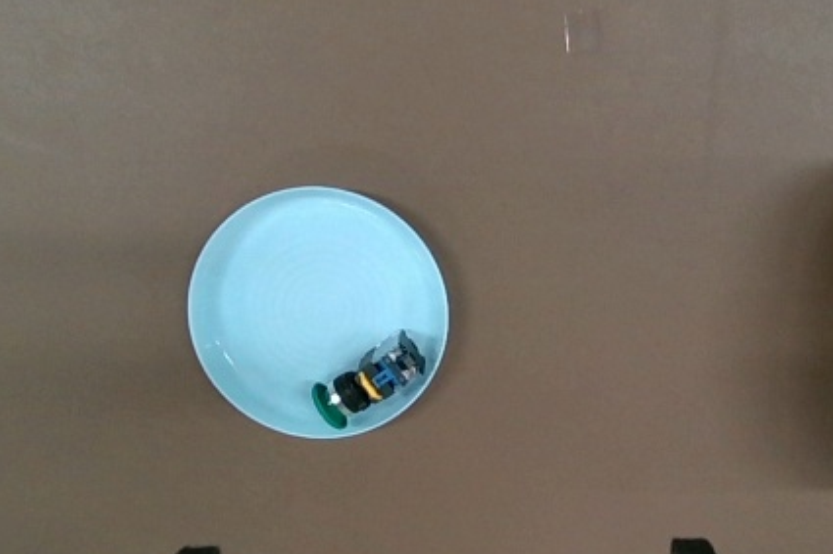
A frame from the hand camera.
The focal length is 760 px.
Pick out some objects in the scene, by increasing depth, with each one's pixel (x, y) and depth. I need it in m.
- small toy figure: [398, 363], 0.532 m
- light blue plate: [287, 294], 0.556 m

